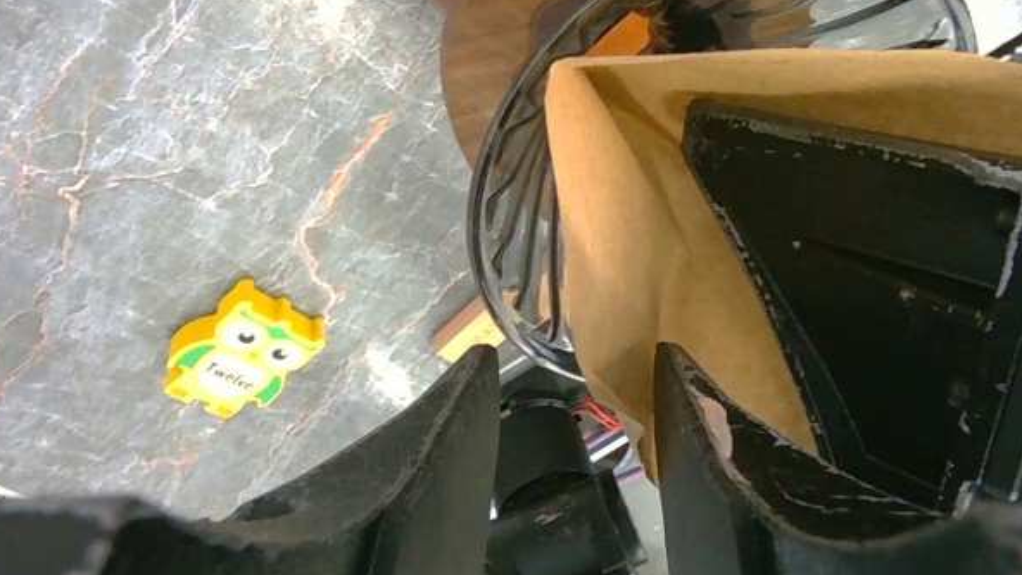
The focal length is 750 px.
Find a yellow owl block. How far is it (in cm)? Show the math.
Pixel: (239, 347)
Edge pixels: (191, 402), (286, 299)
Size in pixels = sqrt((286 - 191)^2 + (402 - 299)^2) = 140 px
Physical size ≈ 7.1 cm
Distance = focal length * physical size / size in pixels = 750 * 7.1 / 140 = 38.0 cm
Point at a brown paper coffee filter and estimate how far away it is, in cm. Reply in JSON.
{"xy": [660, 287], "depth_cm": 14.6}
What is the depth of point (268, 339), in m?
0.361
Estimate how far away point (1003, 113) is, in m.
0.130
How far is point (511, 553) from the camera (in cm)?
35.6
